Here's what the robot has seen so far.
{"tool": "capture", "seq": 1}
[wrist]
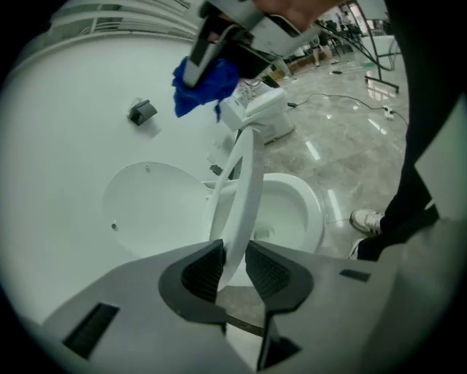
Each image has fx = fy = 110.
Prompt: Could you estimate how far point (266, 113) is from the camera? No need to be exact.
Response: Approximately 952 mm.

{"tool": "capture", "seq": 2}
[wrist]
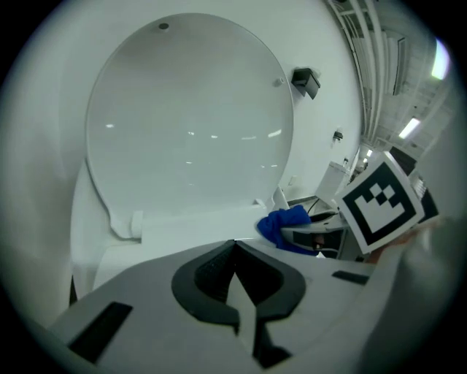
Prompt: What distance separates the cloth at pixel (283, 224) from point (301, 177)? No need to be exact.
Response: Approximately 1128 mm.

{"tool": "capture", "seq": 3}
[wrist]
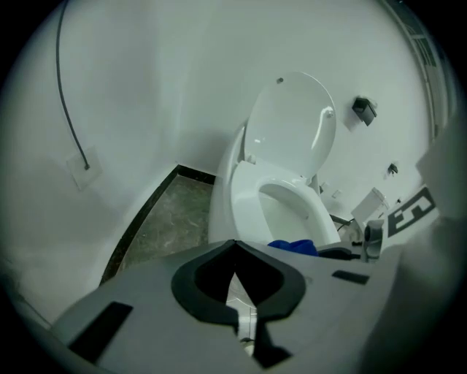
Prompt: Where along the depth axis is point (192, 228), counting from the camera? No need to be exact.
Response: Approximately 576 mm.

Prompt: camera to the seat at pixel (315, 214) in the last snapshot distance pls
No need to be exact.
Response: Approximately 317 mm.

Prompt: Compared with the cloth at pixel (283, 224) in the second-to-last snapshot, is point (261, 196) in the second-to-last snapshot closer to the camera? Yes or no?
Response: No.

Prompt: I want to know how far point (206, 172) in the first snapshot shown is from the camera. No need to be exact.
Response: Approximately 1017 mm.

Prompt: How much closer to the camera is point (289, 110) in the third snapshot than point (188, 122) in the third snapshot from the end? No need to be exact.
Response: 660 mm.

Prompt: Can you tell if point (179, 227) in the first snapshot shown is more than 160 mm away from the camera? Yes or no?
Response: Yes.

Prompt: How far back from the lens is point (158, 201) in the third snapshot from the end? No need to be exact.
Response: Approximately 376 mm.

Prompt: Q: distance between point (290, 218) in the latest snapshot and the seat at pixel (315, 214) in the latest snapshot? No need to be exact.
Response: Approximately 127 mm.

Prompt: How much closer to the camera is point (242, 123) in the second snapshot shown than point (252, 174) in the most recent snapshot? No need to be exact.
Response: 135 mm.

